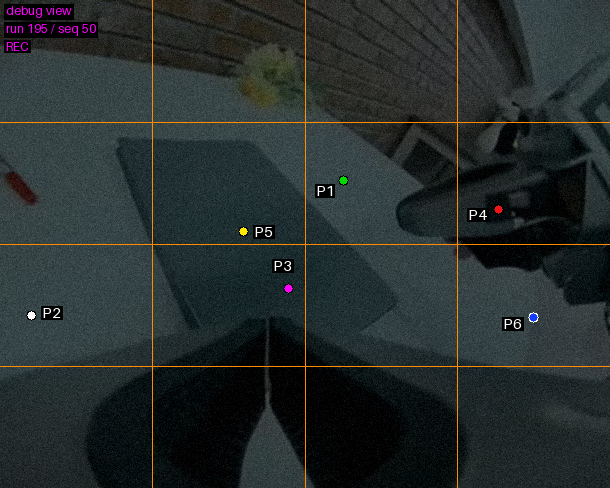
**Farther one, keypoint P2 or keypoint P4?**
keypoint P4

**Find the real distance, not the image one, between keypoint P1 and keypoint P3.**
8.7 inches

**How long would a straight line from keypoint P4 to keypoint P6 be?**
10.4 inches

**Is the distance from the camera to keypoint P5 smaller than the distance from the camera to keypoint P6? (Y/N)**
Y

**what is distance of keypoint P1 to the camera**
15.1 inches

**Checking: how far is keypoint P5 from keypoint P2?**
5.4 inches

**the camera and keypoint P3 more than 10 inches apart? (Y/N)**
N

